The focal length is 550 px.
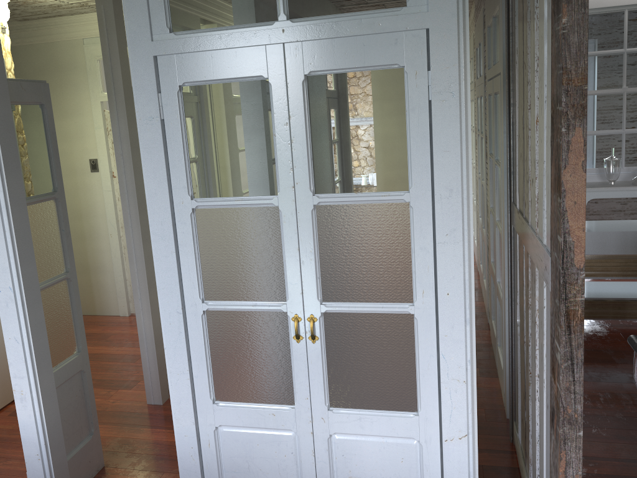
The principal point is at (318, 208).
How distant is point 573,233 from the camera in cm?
164

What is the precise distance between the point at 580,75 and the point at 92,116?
4.84 m

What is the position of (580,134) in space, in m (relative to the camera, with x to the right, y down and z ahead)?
(0.76, -0.21, 1.59)

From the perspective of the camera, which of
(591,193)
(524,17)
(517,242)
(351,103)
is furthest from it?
(591,193)

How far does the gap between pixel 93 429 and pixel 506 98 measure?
9.48 feet

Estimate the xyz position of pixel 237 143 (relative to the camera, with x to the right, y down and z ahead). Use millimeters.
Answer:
(-315, -251, 2134)

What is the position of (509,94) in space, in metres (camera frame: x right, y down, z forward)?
(0.98, -0.58, 2.82)

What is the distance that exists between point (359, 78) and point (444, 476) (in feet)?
5.15

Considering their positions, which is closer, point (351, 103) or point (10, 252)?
point (351, 103)

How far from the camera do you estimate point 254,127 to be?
6.92ft

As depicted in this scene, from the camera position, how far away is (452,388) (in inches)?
82.4

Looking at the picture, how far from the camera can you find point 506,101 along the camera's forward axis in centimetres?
305

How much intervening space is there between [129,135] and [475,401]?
2.60 metres

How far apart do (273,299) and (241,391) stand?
0.45 m

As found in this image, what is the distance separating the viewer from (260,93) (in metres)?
2.08

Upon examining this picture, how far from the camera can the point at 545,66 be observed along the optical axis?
1.90 meters

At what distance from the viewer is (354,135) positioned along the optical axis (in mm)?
2029

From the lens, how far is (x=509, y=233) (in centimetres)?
294

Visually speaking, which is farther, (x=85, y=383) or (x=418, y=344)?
(x=85, y=383)

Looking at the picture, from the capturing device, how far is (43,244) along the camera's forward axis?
2.77m

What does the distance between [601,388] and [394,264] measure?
8.02 ft

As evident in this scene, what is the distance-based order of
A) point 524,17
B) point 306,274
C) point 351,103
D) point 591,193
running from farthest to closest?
point 591,193 > point 524,17 > point 306,274 > point 351,103
